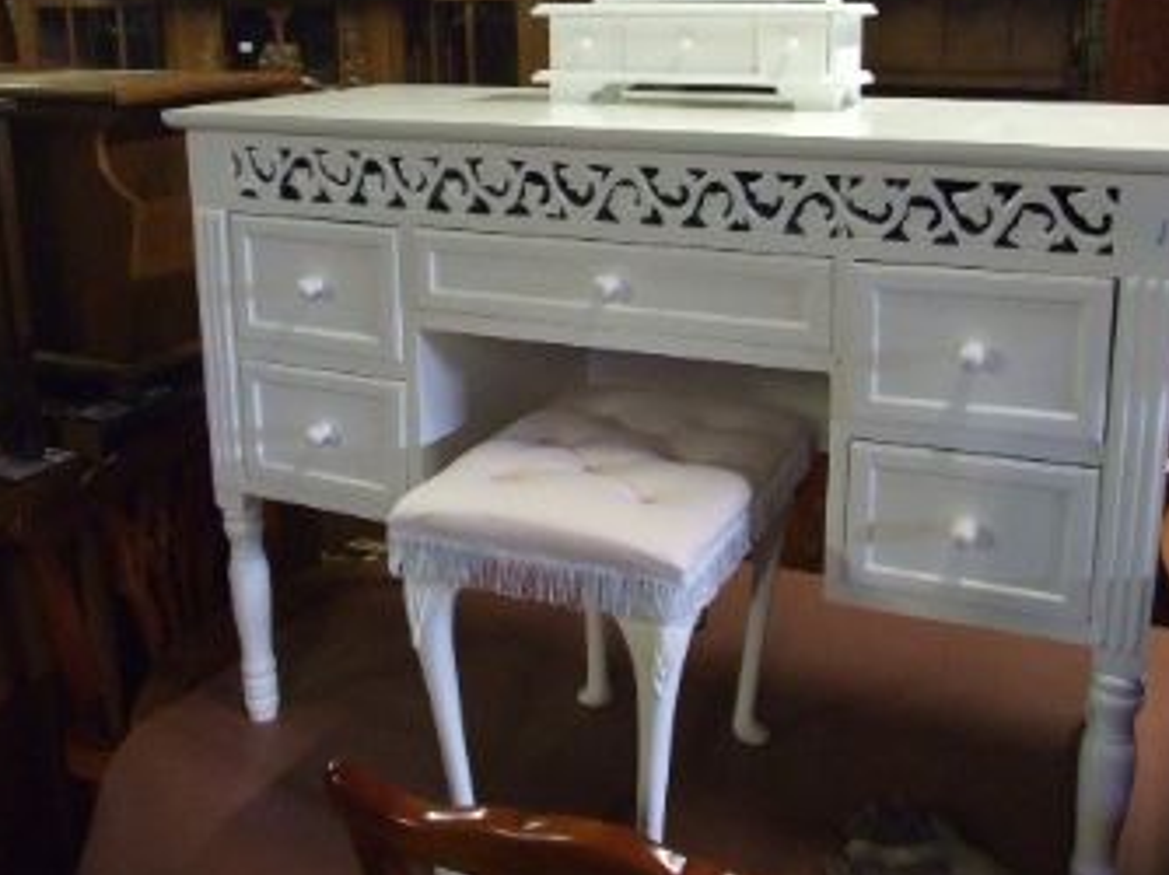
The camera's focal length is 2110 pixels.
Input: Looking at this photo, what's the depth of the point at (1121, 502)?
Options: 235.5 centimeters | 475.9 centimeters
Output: 235.5 centimeters
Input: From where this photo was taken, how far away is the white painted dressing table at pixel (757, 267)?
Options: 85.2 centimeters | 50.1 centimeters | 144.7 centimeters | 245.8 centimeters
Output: 245.8 centimeters
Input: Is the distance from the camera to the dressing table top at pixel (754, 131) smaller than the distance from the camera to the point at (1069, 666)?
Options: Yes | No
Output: Yes
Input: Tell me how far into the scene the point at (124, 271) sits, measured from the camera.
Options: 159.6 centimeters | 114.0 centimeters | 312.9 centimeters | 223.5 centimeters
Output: 312.9 centimeters
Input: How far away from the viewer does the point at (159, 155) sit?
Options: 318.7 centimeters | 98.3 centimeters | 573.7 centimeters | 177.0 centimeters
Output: 318.7 centimeters
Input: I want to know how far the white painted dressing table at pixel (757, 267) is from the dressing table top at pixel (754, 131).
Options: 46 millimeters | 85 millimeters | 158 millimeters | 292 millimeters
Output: 158 millimeters
